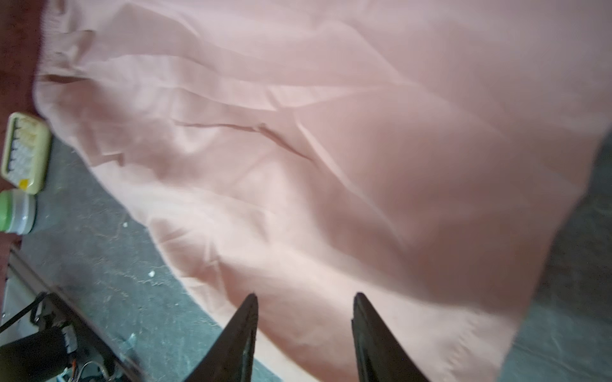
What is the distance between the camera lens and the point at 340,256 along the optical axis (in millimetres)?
146

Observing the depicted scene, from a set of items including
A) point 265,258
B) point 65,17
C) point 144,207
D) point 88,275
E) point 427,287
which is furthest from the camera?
point 88,275

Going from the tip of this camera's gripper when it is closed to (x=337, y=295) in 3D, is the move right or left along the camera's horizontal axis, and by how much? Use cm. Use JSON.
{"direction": "right", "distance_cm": 2.6}

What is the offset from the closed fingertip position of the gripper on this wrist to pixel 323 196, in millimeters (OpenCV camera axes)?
(16, -43, 59)

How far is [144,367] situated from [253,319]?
29.6cm

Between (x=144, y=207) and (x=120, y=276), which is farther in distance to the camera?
(x=120, y=276)

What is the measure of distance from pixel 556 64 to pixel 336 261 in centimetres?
16.8

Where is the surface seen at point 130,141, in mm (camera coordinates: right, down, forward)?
(-164, -39, 206)

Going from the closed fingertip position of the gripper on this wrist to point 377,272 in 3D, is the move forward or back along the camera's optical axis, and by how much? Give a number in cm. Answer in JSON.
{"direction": "forward", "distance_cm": 4.7}

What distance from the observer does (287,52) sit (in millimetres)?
180

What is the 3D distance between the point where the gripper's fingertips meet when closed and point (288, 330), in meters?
0.077

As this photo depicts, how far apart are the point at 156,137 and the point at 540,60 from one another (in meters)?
0.289

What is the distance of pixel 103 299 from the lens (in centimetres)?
30.8

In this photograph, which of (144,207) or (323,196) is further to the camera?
(144,207)

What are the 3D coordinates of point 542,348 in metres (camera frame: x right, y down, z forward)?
(0.136, 0.087, 0.122)

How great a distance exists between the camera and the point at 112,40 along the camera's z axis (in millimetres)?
210

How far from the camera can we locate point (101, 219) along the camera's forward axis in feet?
1.046

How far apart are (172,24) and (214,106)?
0.086m

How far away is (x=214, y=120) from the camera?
191 millimetres

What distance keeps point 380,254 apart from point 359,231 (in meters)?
0.019

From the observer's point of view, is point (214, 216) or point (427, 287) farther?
point (214, 216)

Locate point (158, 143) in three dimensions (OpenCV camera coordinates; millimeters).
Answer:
(-133, -36, 200)

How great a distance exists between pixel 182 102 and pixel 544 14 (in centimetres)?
26.5

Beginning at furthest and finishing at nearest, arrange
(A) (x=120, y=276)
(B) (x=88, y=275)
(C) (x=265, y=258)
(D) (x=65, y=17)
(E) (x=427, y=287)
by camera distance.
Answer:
(B) (x=88, y=275)
(A) (x=120, y=276)
(D) (x=65, y=17)
(C) (x=265, y=258)
(E) (x=427, y=287)

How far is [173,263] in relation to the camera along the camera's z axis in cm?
18.2

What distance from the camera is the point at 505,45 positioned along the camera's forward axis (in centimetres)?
13.2

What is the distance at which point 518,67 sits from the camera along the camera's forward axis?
0.129m
